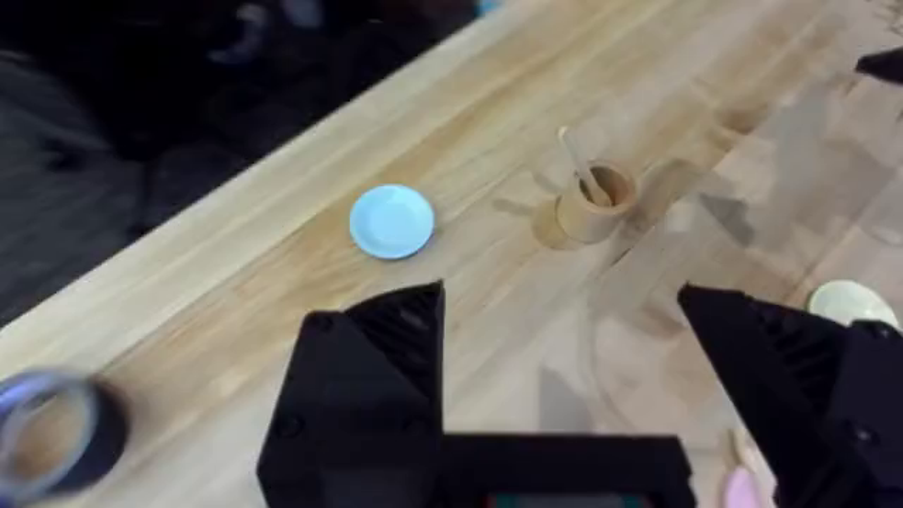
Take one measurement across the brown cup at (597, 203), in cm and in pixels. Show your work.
Real size ~ 5.4 cm
Edge pixels: (571, 182), (618, 221)
Size in pixels = sqrt((618 - 571)**2 + (221 - 182)**2) = 61 px
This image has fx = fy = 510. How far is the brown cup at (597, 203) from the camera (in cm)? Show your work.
Distance from the camera = focal length * real size / size in pixels = 510 * 5.4 / 61 = 45.1 cm
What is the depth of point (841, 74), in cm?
60.7
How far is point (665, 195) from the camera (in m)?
0.529
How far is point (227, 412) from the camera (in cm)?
42.8
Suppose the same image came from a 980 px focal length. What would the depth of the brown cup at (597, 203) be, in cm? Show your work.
Distance from the camera = focal length * real size / size in pixels = 980 * 5.4 / 61 = 86.8 cm
